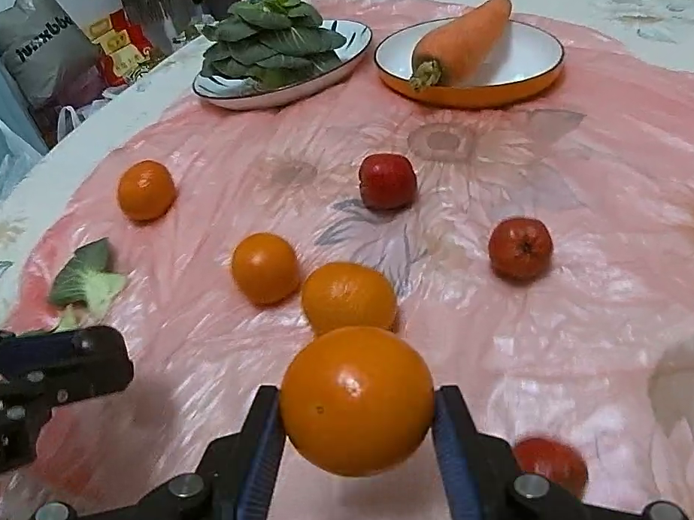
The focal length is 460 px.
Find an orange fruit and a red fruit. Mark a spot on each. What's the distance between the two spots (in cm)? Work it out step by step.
Orange fruit: at (356, 395), depth ≈ 10.1 cm
Red fruit: at (385, 174), depth ≈ 26.2 cm
Offset in the image plane ≈ 8.7 cm
Depth offset = 26.2 - 10.1 = 16.1 cm
Total distance = √(offset in the image plane² + depth offset²) = √(8.7² + 16.1²) = 18.3 cm
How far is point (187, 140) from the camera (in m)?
0.383
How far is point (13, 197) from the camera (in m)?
0.436
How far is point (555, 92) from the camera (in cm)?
33.1
